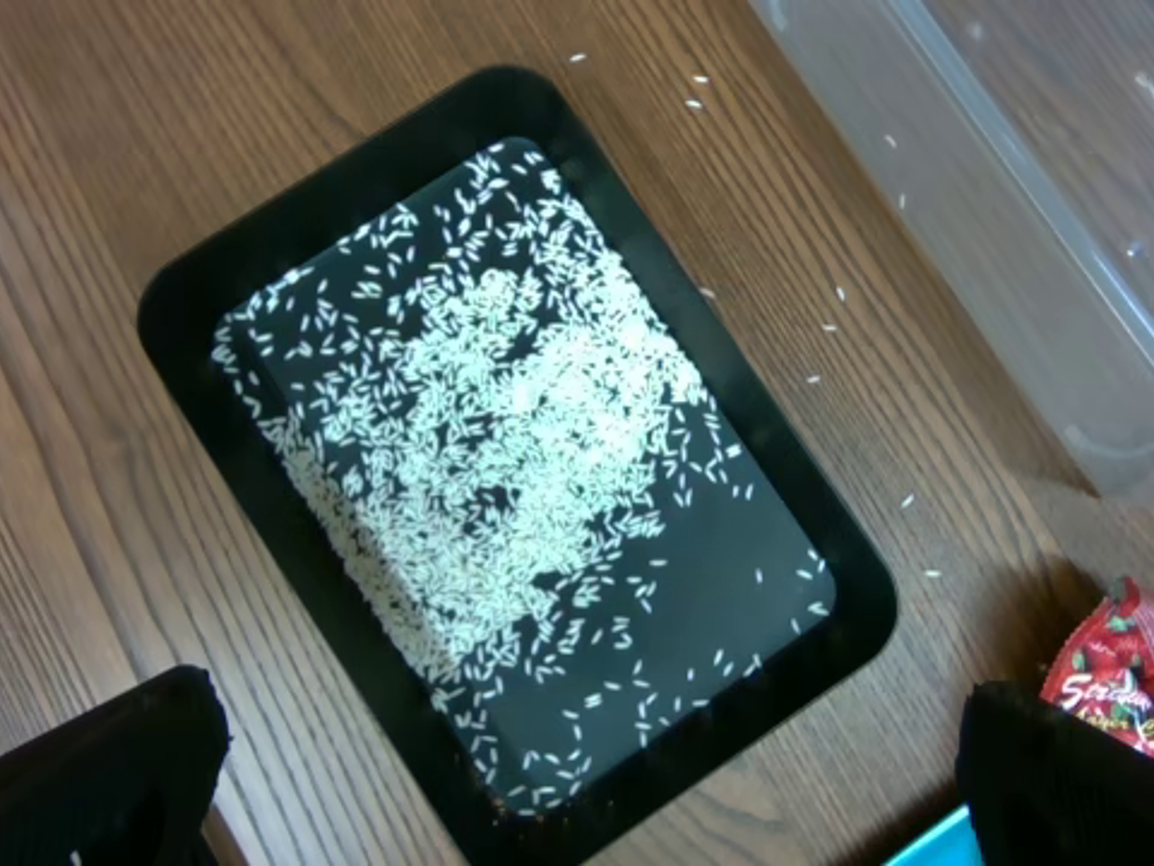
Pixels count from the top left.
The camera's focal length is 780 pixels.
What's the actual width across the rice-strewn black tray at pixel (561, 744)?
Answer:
Around 199 mm, I'd say.
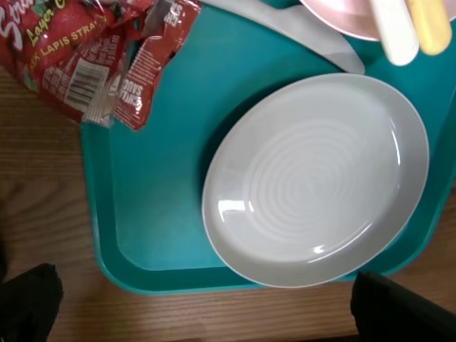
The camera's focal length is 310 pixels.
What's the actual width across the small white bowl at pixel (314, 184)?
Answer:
Around 189 mm, I'd say.
